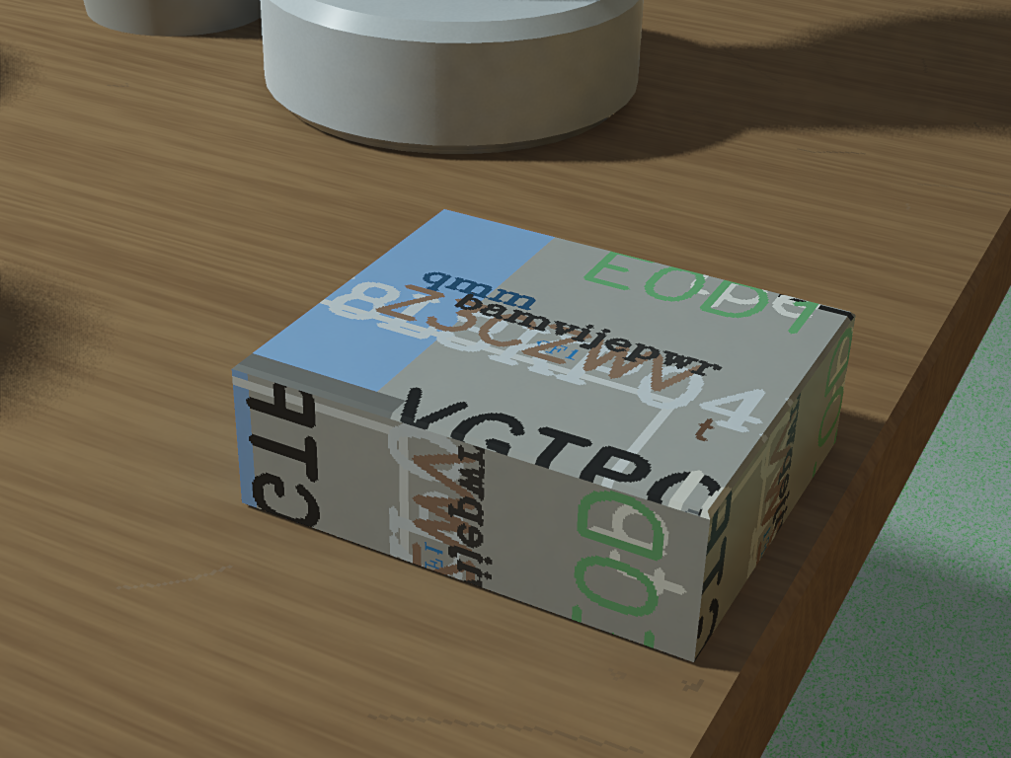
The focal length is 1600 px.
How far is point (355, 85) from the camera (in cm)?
40.3
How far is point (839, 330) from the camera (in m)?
0.279
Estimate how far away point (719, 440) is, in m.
0.248
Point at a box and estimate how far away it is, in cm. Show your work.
Location: (548, 422)
Edges: (297, 319), (799, 497)
Span in the image = √((799 − 297)² + (497 − 319)²) = 533 px
Physical span ≈ 9.2 cm
Distance = focal length × physical span ÷ span in the image = 1600 × 9.2 ÷ 533 = 27.6 cm
